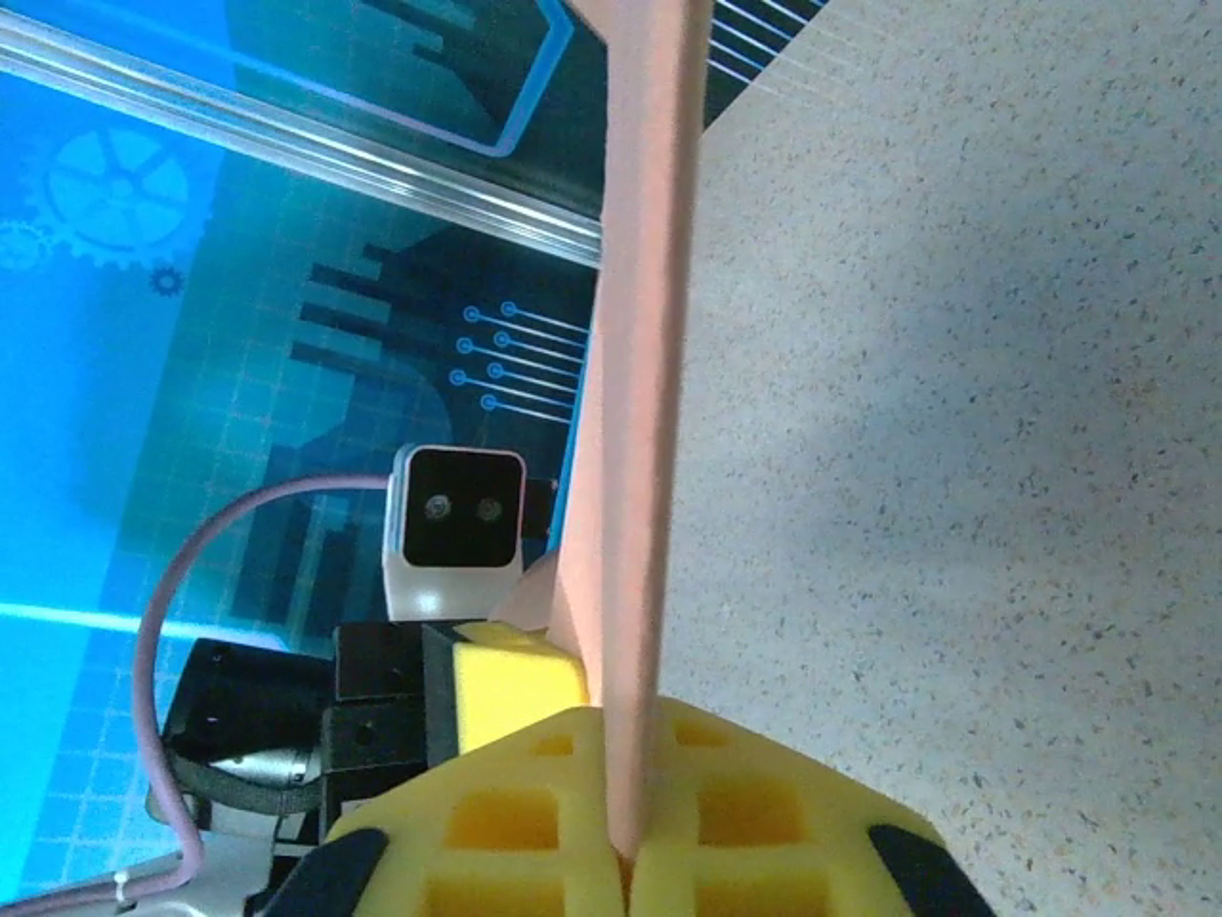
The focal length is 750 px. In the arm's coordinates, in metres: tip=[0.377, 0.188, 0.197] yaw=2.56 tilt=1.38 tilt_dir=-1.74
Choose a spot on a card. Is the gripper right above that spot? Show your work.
Card: pixel (648, 383)
Where the gripper would land: right of the picture
Offset right in the picture ≈ 0.050 m, after correcting for the viewing angle (in raw pixels, the point is left of the landing spot)
Offset up in the picture ≈ 0.010 m
Picture right, in the arm's axes = (cos(yaw), sin(yaw)) = (cos(2.56), sin(2.56)) = (-0.836, 0.549)
Picture up, in the arm's axes = (-sin(yaw), cos(yaw)) = (-0.549, -0.836)
Move = offset right × picture right + offset up × picture up = 0.050 × (-0.836, 0.549) + 0.010 × (-0.549, -0.836) = (-0.047, 0.019) m
Target = tip + move = (0.377, 0.188) + (-0.047, 0.019) = (0.330, 0.207) m
Length of the move = √((-0.047)² + 0.019²) = 0.051 m
Lined up (within 0.02 m)? 0.051 ≥ 0.02, so no
